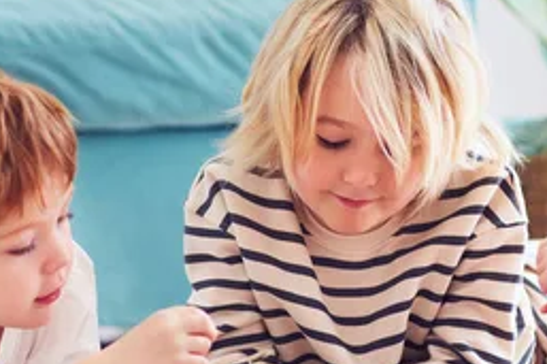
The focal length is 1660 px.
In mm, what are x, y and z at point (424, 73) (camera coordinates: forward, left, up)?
(1476, -135, 97)

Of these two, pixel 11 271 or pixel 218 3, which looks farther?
pixel 218 3

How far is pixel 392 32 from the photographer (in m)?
1.48

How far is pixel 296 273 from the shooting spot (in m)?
1.55

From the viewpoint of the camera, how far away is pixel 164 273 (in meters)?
2.21

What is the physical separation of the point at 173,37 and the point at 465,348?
78 cm

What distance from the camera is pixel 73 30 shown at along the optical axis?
84.6 inches

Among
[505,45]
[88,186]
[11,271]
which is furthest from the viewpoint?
[505,45]

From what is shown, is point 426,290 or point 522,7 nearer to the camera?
point 426,290

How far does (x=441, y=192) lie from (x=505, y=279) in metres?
0.10

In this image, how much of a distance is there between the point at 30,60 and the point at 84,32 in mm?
77

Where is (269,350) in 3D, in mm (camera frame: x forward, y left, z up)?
(1570, 4, -158)

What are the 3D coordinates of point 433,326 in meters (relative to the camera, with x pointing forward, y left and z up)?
(1.58, -0.15, -0.14)

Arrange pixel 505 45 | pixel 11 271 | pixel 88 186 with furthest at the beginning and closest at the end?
pixel 505 45, pixel 88 186, pixel 11 271

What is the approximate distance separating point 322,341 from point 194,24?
2.40 feet

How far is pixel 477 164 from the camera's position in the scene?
1.56m

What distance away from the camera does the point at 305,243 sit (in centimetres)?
156

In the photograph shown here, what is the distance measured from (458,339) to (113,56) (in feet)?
2.55

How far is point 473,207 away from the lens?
5.05 ft

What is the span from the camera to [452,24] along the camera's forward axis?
1.54m

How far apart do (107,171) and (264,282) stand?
67cm

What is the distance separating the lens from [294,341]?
5.22ft

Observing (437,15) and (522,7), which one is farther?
(522,7)
